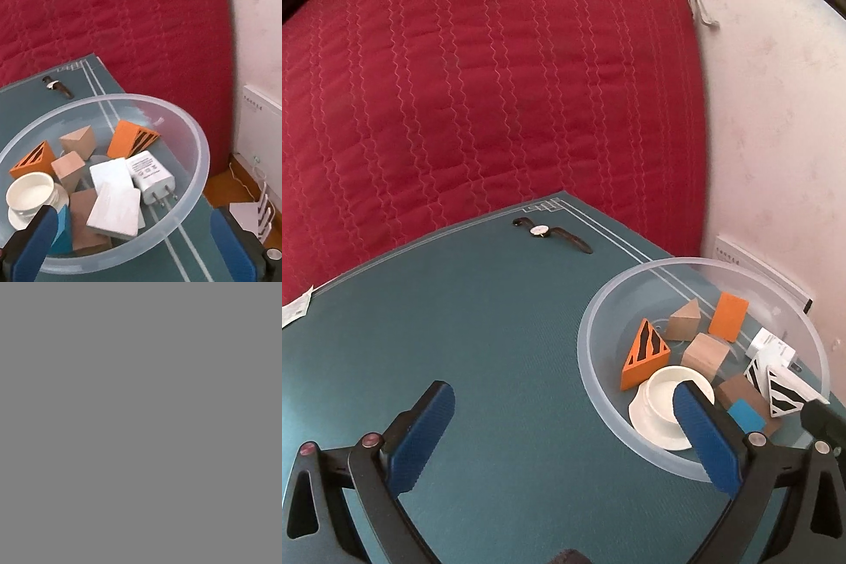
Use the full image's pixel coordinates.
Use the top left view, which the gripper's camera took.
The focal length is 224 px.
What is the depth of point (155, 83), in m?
0.713
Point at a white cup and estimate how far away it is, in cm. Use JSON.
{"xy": [31, 194], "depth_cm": 19.0}
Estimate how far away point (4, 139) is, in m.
0.329
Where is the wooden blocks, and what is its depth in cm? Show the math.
Location: (78, 141)
Edge pixels: (74, 131), (86, 160)
Span in the image = √((86 − 74)² + (160 − 131)²) = 31 px
Real span ≈ 3.4 cm
Distance from the camera = focal length × real span / span in the image = 224 × 3.4 / 31 = 24.6 cm
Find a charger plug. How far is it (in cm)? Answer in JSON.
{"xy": [150, 176], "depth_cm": 18.2}
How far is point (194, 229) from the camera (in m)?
0.162
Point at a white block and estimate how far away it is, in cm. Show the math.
Location: (116, 209)
Edge pixels: (94, 204), (138, 216)
Span in the image = √((138 − 94)² + (216 − 204)²) = 46 px
Real span ≈ 2.9 cm
Distance from the camera = focal length × real span / span in the image = 224 × 2.9 / 46 = 14.1 cm
